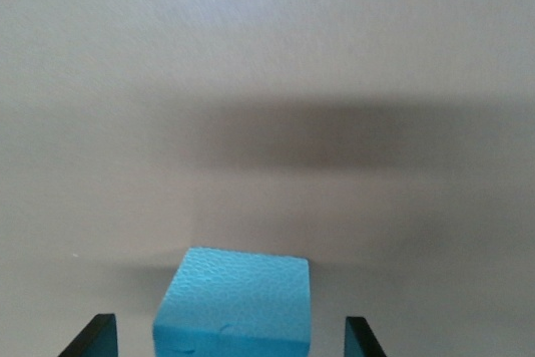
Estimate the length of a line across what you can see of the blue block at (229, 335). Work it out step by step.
Real span ≈ 5.9 cm
Edge pixels: (153, 335), (310, 335)
Apparent span = 310 - 153 = 157 px
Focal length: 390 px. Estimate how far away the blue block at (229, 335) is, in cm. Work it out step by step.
Distance = focal length · real span / apparent span = 390 · 5.9 / 157 = 14.7 cm
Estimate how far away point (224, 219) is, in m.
0.19
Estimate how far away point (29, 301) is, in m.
0.22
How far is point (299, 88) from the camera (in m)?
0.17
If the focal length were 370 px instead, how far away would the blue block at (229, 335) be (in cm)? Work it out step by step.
Distance = focal length · real span / apparent span = 370 · 5.9 / 157 = 13.9 cm
